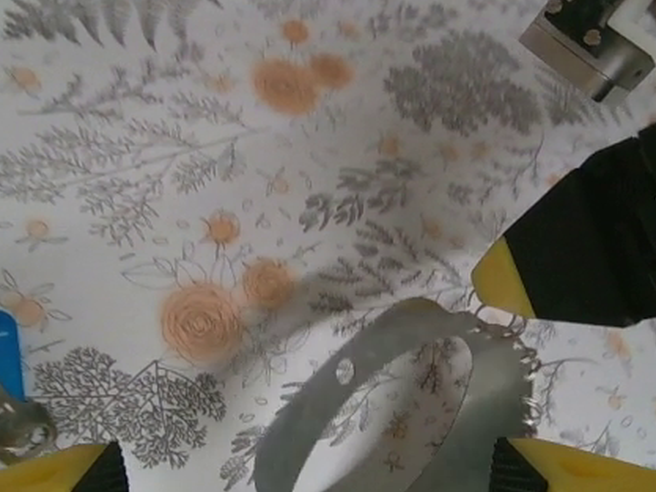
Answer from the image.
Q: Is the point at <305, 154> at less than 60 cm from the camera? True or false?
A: true
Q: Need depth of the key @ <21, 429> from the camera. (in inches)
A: 9.3 in
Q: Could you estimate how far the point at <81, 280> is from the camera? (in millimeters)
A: 279 mm
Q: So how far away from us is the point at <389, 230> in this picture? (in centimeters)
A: 36.9 cm
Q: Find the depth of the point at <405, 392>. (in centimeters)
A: 32.0 cm
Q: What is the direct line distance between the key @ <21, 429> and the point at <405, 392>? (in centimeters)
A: 18.2 cm
